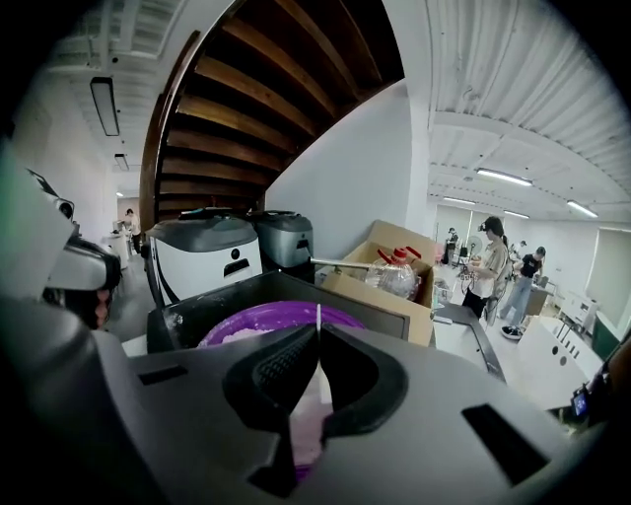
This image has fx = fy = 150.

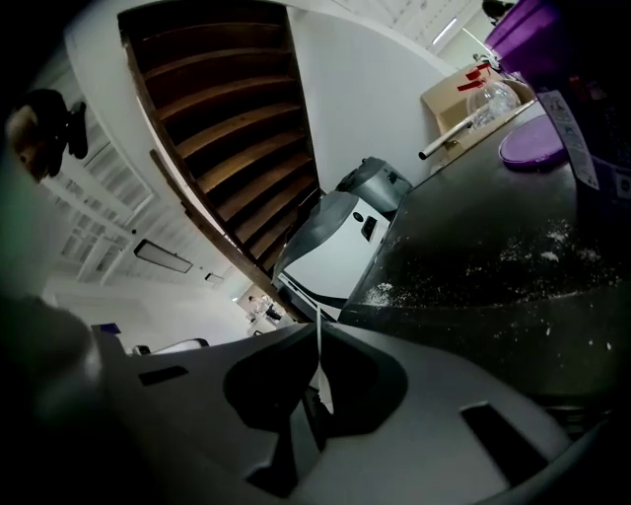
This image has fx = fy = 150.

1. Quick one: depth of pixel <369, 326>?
Pixel <369, 326> sits about 21.2 centimetres away.
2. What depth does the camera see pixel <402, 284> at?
Pixel <402, 284> sits about 21.9 centimetres away.
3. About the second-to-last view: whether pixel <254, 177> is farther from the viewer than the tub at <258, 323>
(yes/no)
Yes.
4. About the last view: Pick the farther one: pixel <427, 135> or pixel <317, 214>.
Pixel <427, 135> is deeper.
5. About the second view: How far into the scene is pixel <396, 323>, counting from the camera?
It's about 17.4 centimetres away.
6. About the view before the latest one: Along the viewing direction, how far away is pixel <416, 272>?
Roughly 100.8 centimetres from the viewpoint.
